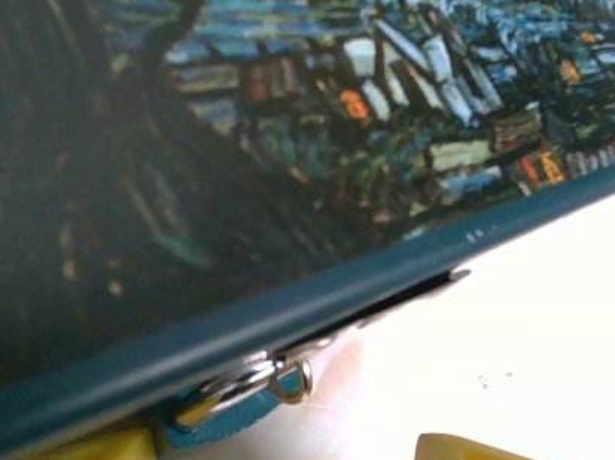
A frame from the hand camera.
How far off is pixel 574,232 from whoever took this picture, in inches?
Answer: I'd say 7.6 in.
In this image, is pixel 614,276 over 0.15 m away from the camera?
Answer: Yes.
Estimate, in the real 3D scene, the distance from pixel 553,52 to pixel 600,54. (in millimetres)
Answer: ~9 mm
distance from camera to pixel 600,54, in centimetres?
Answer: Roughly 7.6 cm from the viewpoint.
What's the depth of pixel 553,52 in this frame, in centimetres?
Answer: About 7.1 cm.
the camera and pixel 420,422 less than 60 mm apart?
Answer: No.
